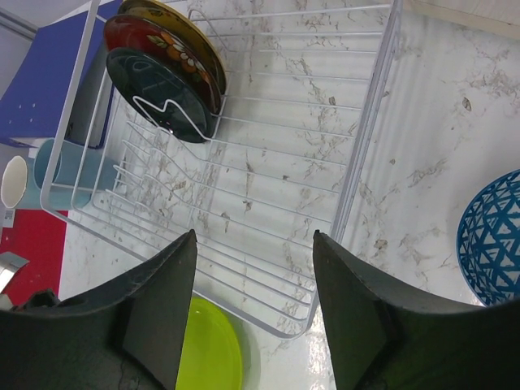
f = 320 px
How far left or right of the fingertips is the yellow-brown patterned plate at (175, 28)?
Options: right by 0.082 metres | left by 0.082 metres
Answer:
left by 0.082 metres
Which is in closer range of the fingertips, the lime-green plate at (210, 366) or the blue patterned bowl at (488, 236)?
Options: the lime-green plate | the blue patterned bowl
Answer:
the blue patterned bowl
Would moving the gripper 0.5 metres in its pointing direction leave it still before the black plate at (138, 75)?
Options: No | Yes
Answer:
No
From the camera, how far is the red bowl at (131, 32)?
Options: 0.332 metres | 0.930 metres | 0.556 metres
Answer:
0.332 metres
